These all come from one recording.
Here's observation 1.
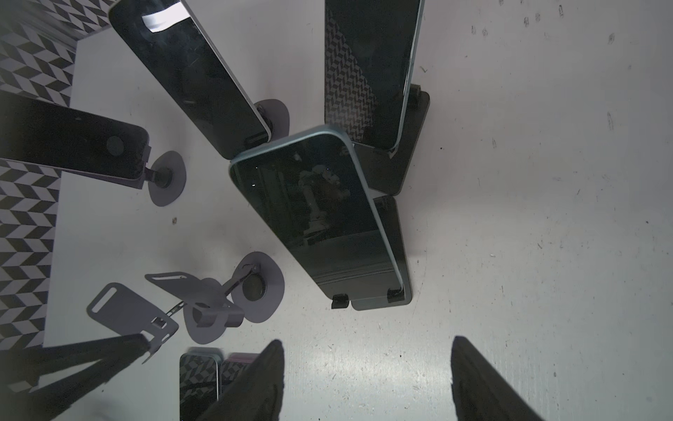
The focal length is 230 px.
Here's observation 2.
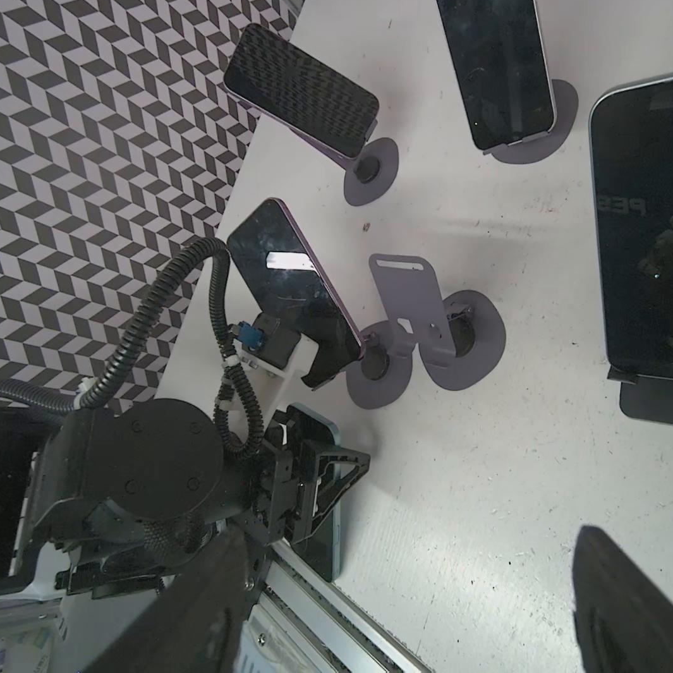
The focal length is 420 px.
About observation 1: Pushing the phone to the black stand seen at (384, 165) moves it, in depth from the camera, farther
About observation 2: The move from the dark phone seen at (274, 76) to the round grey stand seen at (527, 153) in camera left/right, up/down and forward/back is 24.1 cm to the right, 9.0 cm down and 4.7 cm back.
